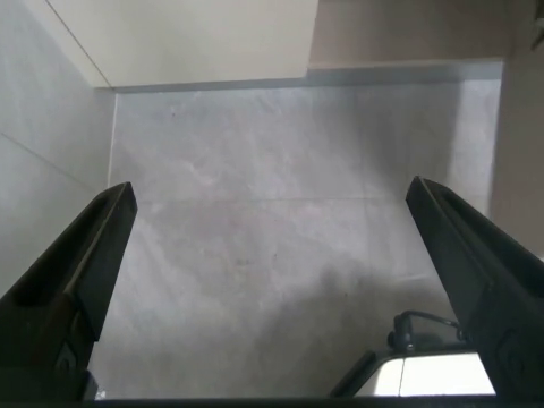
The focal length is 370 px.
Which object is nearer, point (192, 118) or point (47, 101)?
point (47, 101)

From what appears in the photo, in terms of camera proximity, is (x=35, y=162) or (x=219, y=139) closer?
(x=35, y=162)

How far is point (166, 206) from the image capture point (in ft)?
2.489

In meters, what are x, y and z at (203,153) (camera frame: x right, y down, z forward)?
(-0.148, -0.108, 0.788)

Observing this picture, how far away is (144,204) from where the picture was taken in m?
0.757

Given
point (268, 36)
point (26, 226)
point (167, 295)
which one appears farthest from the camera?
point (167, 295)

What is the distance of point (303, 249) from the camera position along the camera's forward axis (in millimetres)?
761

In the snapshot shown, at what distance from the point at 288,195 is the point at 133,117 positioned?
1.234 ft

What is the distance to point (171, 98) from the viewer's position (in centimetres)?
81.3

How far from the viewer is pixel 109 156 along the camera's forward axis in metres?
0.772

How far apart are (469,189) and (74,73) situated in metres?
0.807

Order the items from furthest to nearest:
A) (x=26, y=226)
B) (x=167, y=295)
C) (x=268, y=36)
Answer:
(x=167, y=295)
(x=268, y=36)
(x=26, y=226)

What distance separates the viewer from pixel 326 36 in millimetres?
668

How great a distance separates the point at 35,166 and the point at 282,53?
44.2 cm

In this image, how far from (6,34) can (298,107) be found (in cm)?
54.4

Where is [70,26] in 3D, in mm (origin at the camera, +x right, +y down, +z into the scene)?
(-306, -269, 545)

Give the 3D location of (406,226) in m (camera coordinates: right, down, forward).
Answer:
(0.269, 0.045, 0.777)

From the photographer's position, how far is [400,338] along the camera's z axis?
1.708 feet

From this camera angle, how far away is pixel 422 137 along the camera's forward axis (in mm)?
830

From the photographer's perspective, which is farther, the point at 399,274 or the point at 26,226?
the point at 399,274

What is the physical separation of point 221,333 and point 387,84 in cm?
64.7

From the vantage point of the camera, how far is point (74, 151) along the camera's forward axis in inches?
25.49

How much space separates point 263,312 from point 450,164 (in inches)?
19.70
